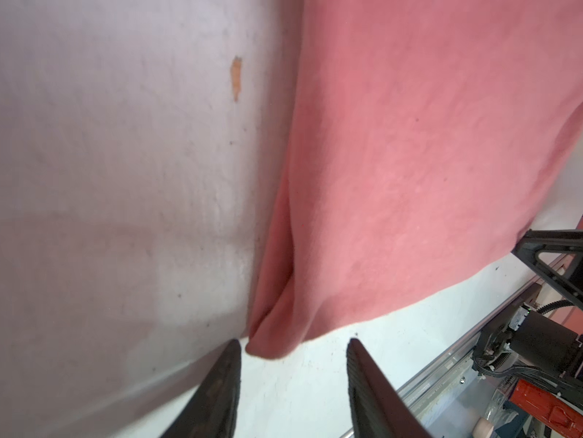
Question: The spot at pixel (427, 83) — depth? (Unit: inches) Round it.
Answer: ~3 in

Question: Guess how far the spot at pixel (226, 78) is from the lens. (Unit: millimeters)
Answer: ~60 mm

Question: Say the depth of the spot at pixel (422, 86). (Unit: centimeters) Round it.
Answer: ~7 cm

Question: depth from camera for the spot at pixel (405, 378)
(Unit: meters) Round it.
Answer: ~0.22 m

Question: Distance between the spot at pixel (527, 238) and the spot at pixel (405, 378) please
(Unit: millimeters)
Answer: ~160 mm

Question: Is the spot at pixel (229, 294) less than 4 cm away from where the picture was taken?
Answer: Nope

